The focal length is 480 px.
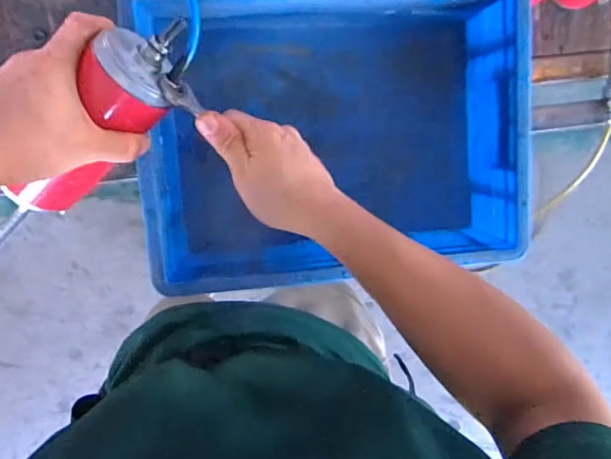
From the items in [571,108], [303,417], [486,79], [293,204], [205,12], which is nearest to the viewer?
[303,417]

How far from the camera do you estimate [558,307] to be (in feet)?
5.06

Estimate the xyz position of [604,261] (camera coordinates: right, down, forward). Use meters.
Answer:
(0.967, 0.102, 1.500)

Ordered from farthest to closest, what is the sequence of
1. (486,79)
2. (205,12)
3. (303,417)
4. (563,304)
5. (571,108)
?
(563,304)
(571,108)
(486,79)
(205,12)
(303,417)

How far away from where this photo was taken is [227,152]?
1.307 feet

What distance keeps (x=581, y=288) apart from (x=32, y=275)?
168.5 centimetres

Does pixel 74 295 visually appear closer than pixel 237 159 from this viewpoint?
No

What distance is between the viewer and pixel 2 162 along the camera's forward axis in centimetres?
34.0

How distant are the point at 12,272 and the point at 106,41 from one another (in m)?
1.23

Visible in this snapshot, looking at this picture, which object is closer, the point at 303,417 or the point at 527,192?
the point at 303,417

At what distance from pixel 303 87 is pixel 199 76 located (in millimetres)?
123

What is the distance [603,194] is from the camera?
4.806 ft

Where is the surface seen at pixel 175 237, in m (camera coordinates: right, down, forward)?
(-0.142, 0.009, 0.529)

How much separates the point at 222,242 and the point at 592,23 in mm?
578

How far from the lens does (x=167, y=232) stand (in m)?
0.50

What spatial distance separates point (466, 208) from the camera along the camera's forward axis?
60.7 cm

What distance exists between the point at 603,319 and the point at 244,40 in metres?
1.57

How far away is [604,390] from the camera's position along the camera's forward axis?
5.397 feet

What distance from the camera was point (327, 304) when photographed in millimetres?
657

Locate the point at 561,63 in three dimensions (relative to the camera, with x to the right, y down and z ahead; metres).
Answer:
(0.361, -0.233, 0.646)

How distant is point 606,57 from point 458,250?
353 mm

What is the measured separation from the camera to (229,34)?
1.783 feet

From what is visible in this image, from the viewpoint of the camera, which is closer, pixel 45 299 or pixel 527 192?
pixel 527 192
